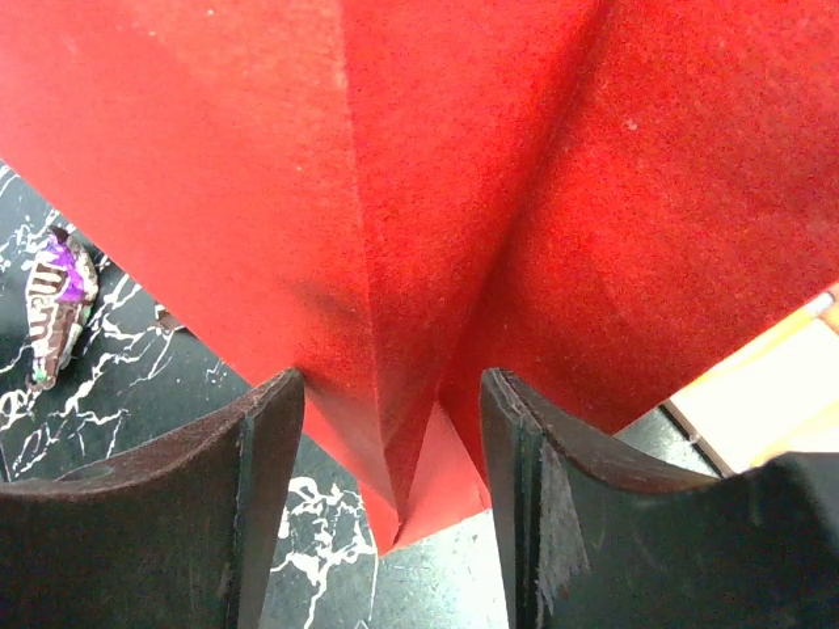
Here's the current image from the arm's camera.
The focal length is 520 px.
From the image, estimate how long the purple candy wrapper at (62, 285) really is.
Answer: ~111 mm
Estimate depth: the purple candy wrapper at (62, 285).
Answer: ~369 mm
